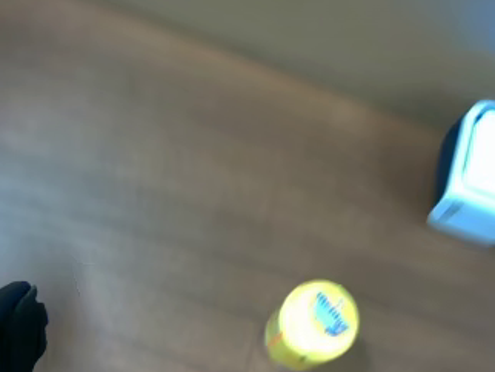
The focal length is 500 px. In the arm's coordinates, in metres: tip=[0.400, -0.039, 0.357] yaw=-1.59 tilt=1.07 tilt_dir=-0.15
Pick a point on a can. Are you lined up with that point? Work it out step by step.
Can: at (311, 329)
Where the gripper would land if it went straight down: below the picture
Error right in the picture ≈ 0.080 m
Error up in the picture ≈ 0.057 m
Picture right, in the arm's axes = (cos(yaw), sin(yaw)) = (cos(-1.59), sin(-1.59)) = (-0.019, -1.000)
Picture up, in the arm's axes = (-sin(yaw), cos(yaw)) = (1.000, -0.019)
Move = error right × picture right + error up × picture up = 0.080 × (-0.019, -1.000) + 0.057 × (1.000, -0.019) = (0.055, -0.081) m
Target = tip + move = (0.400, -0.039) + (0.055, -0.081) = (0.455, -0.120) m
Distance to move = √(0.055² + (-0.081)²) = 0.098 m
Lined up (within 0.02 m)? 0.098 ≥ 0.02, so no
